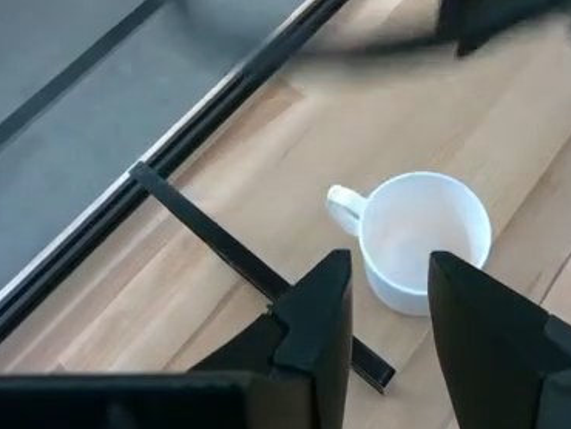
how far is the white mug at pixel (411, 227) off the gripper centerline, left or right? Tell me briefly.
It's 36 millimetres to the right.
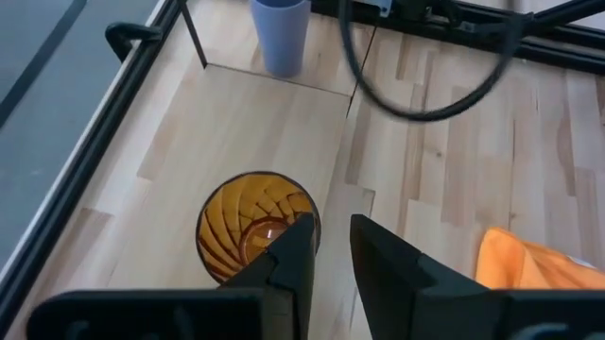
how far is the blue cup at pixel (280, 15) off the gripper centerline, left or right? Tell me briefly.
It's 40 millimetres to the left.
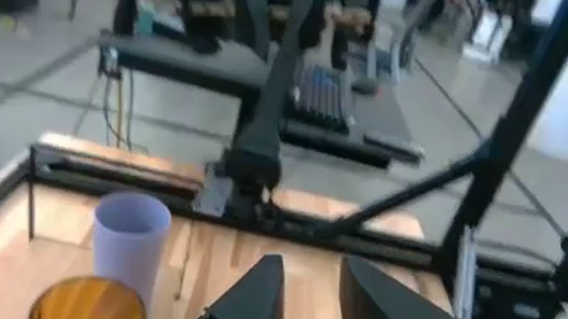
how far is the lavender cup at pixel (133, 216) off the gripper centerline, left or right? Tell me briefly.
It's 163 millimetres to the left.
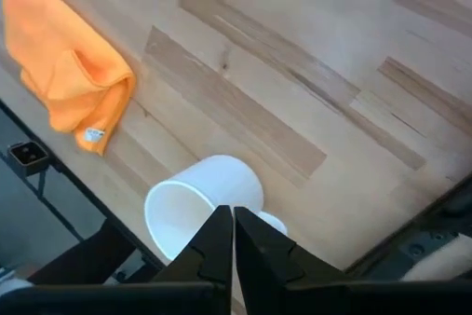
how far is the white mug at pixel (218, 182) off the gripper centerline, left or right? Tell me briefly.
It's 4 millimetres to the left.
